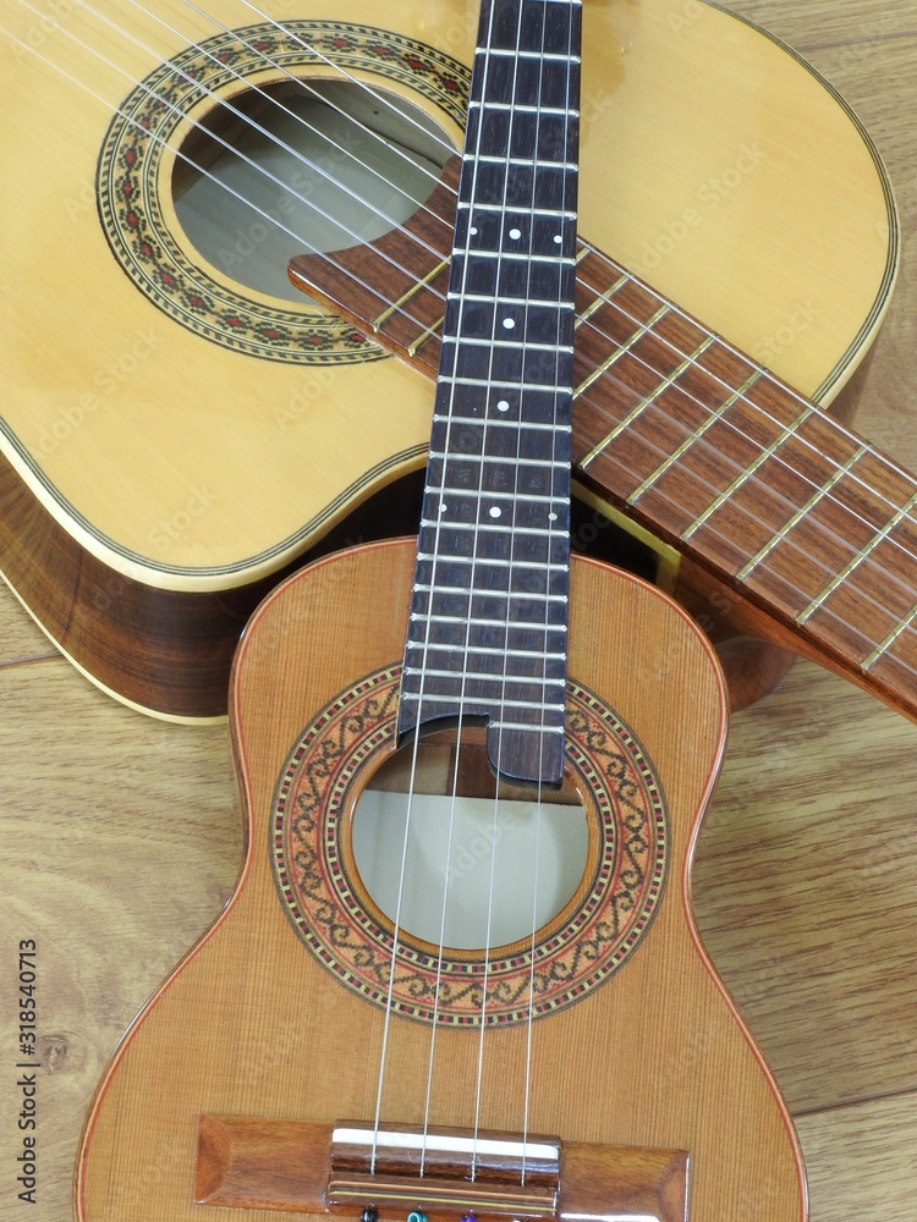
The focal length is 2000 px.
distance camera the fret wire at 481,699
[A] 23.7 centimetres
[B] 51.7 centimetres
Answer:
B
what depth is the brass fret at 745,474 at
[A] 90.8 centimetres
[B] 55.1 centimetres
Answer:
B
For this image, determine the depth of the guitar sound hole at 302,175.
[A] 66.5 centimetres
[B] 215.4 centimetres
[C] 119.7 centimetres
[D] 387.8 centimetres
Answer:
A
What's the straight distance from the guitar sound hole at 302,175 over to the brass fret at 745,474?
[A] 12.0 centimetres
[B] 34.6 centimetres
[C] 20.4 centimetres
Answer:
C
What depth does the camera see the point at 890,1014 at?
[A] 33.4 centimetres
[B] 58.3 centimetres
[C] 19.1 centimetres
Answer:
B
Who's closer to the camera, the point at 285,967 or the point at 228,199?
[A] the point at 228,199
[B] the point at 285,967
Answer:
B
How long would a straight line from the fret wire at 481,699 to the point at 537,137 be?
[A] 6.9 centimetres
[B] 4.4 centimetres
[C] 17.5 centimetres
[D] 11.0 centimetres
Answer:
C
